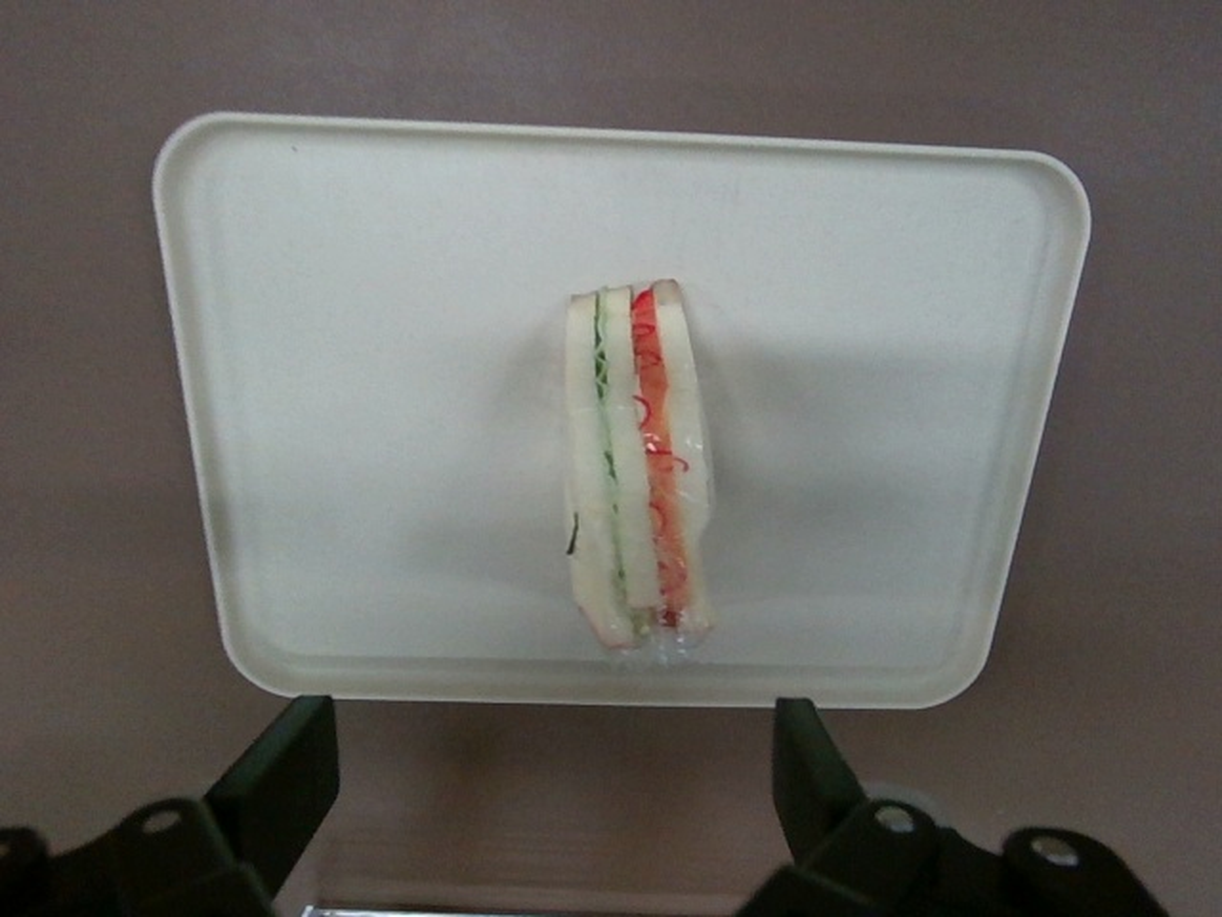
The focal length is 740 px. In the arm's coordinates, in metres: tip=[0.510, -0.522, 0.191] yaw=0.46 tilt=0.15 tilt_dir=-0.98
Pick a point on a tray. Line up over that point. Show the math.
Tray: at (346, 268)
Spot straight below the gripper: (575, 502)
Error right in the picture ~ -0.096 m
Error up in the picture ~ 0.084 m
Picture right, in the arm's axes = (cos(yaw), sin(yaw)) = (cos(0.46), sin(0.46)) = (0.896, 0.444)
Picture up, in the arm's axes = (-sin(yaw), cos(yaw)) = (-0.444, 0.896)
Move = error right * picture right + error up * picture up = -0.096 * (0.896, 0.444) + 0.084 * (-0.444, 0.896) = (-0.123, 0.033) m
New position = tip + move = (0.510, -0.522) + (-0.123, 0.033) = (0.387, -0.489) m
Distance to move = sqrt((-0.123)**2 + 0.033**2) = 0.127 m
Lined up before moving (within 0.02 m)? 0.127 >= 0.02, so no
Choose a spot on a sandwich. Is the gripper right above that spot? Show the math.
Sandwich: at (640, 469)
Spot straight below the gripper: (575, 502)
Error right in the picture ~ 0.025 m
Error up in the picture ~ 0.012 m
Picture right, in the arm's axes = (cos(yaw), sin(yaw)) = (cos(0.46), sin(0.46)) = (0.896, 0.444)
Picture up, in the arm's axes = (-sin(yaw), cos(yaw)) = (-0.444, 0.896)
Move = error right * picture right + error up * picture up = 0.025 * (0.896, 0.444) + 0.012 * (-0.444, 0.896) = (0.017, 0.022) m
New position = tip + move = (0.510, -0.522) + (0.017, 0.022) = (0.527, -0.500) m
Distance to move = sqrt(0.017**2 + 0.022**2) = 0.028 m
Lined up (within 0.02 m)? 0.028 >= 0.02, so no
